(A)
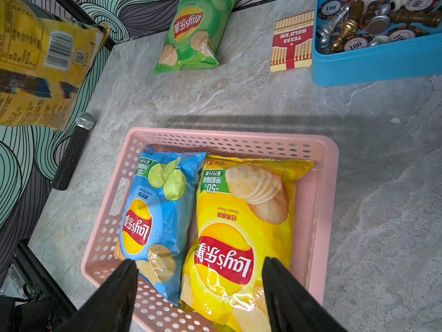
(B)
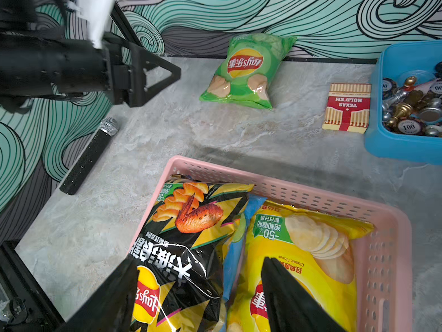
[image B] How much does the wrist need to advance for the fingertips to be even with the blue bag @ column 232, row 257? 4.8 inches more.
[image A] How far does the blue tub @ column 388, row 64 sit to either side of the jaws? About 9.3 inches to the right.
